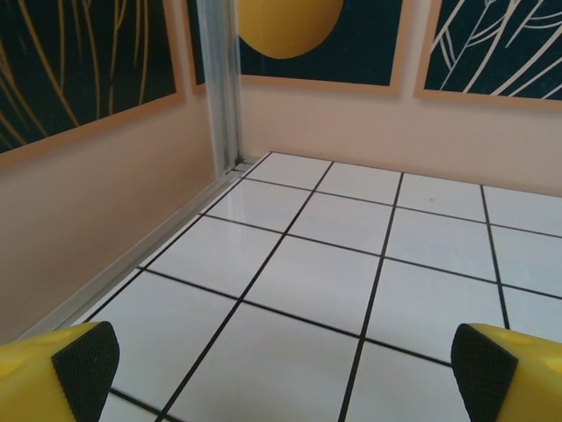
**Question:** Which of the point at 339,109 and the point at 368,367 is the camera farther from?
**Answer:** The point at 339,109

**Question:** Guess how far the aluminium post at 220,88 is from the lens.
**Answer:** 504 millimeters

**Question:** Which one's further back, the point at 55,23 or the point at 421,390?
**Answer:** The point at 55,23

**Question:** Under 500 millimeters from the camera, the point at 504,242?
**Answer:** Yes

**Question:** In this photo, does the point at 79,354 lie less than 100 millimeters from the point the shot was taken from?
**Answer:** Yes

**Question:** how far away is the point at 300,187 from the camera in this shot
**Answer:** 450 millimeters

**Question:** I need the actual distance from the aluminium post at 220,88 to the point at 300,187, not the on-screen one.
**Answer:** 194 millimeters

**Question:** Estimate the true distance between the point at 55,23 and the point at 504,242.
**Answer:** 461 millimeters

